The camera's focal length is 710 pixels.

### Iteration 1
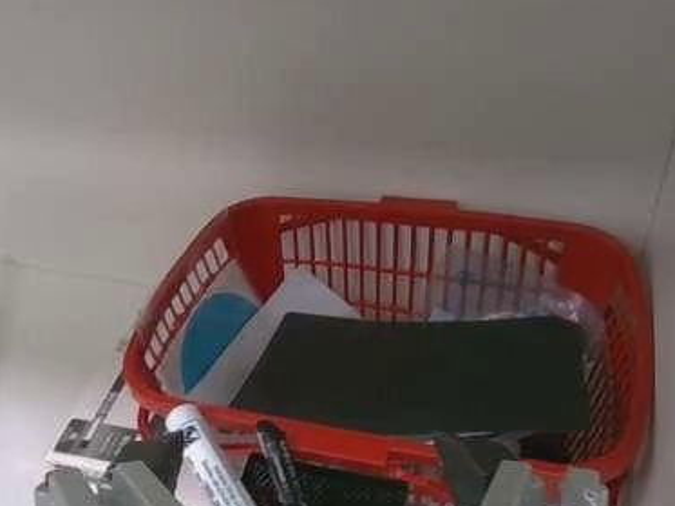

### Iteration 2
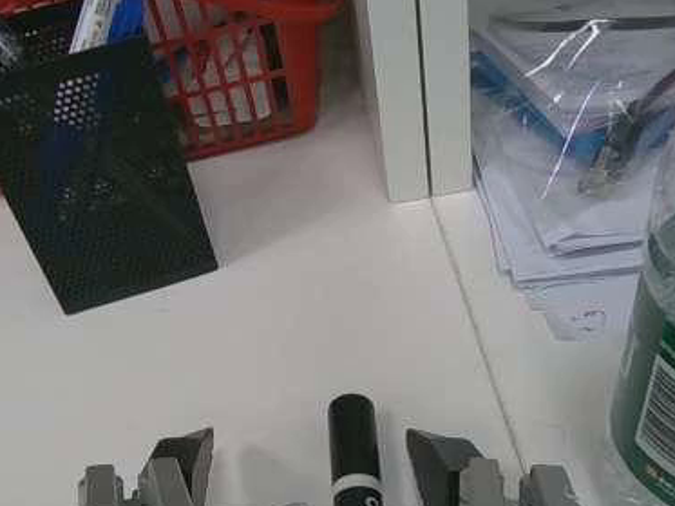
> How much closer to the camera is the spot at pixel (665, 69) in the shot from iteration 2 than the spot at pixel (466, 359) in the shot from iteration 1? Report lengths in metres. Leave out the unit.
0.09
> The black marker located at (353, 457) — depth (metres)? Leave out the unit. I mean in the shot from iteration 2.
0.20
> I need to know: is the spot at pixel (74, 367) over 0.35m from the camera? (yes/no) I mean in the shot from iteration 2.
No.
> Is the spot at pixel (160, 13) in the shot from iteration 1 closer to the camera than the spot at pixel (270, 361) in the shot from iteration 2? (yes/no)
No.
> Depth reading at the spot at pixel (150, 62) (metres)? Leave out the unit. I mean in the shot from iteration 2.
0.25
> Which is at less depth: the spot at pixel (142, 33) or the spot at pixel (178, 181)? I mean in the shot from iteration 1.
spot at pixel (142, 33)
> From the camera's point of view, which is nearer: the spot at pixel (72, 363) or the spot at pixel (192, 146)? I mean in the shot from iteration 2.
spot at pixel (72, 363)
